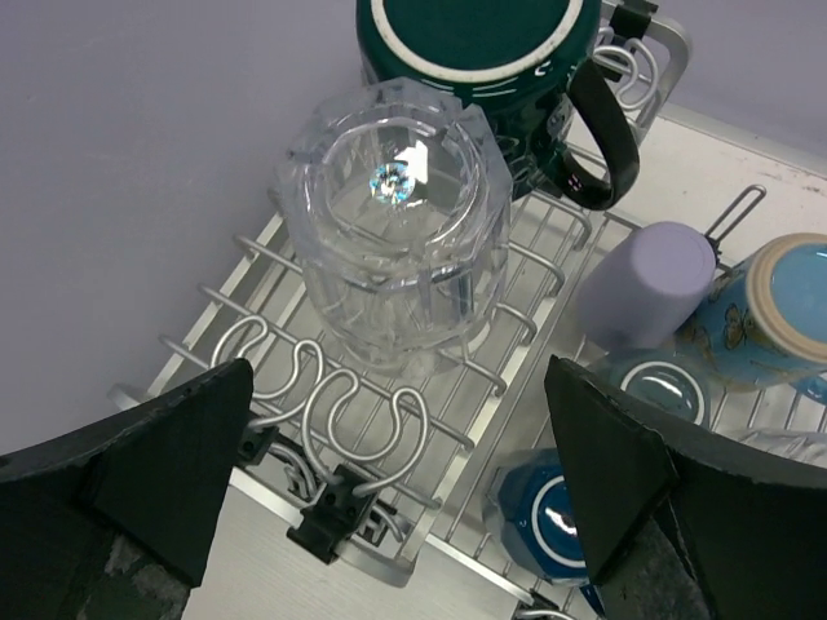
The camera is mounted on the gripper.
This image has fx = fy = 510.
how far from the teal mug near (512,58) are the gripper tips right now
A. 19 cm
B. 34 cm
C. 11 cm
C.
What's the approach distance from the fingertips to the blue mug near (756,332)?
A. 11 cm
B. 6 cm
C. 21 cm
A.
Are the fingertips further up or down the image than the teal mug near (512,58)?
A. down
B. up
A.
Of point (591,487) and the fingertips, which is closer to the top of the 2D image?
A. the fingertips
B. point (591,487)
A.
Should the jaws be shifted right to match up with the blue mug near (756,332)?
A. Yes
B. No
A.
